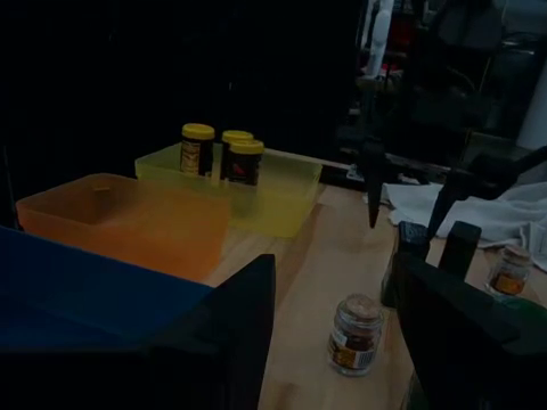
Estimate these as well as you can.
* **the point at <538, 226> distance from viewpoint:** 0.545 m
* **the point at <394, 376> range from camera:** 0.313 m
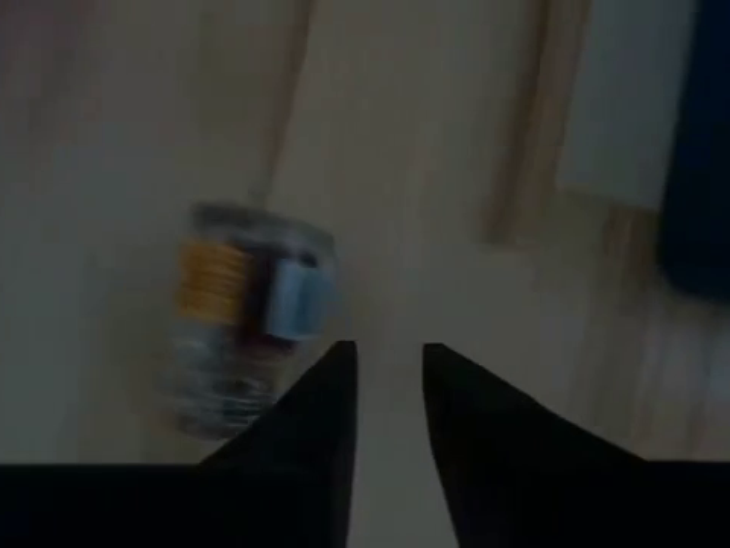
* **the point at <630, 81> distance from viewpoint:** 0.176 m
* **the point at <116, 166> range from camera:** 0.147 m
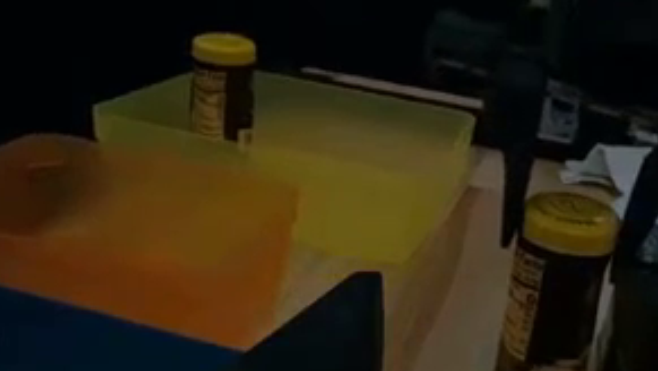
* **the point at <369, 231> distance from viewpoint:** 0.533 m
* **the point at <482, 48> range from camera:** 0.340 m
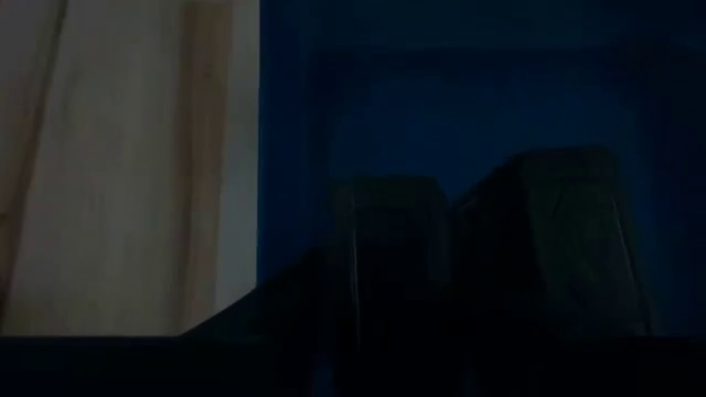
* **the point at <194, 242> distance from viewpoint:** 0.173 m
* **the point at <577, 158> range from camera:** 0.095 m
